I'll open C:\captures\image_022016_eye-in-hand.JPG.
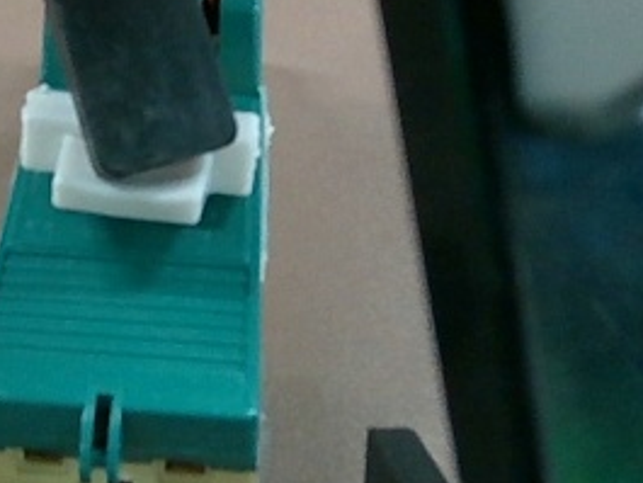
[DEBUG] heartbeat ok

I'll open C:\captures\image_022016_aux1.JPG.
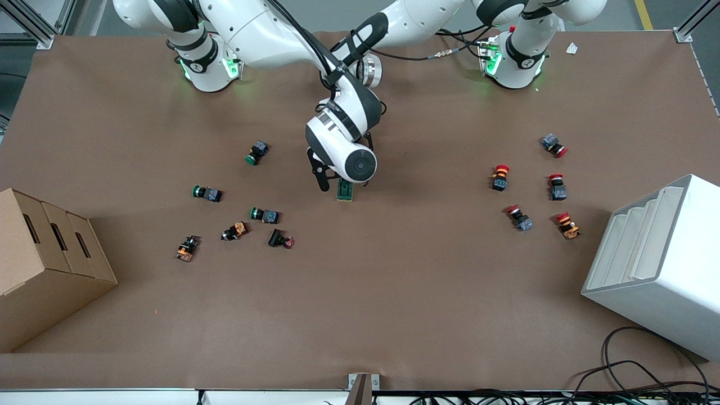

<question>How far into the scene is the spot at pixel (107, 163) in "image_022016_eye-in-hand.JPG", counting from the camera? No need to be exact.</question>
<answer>5 inches</answer>
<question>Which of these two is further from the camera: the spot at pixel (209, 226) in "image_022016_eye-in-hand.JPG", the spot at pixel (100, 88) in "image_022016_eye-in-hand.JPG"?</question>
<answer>the spot at pixel (209, 226) in "image_022016_eye-in-hand.JPG"</answer>
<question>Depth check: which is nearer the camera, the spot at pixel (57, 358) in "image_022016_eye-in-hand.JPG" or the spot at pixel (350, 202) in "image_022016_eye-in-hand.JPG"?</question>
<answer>the spot at pixel (57, 358) in "image_022016_eye-in-hand.JPG"</answer>
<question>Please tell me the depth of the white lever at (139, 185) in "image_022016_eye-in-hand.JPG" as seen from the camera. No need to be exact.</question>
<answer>6 inches</answer>
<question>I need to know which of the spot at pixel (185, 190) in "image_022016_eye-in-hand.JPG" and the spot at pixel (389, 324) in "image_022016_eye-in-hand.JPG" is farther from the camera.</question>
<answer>the spot at pixel (389, 324) in "image_022016_eye-in-hand.JPG"</answer>
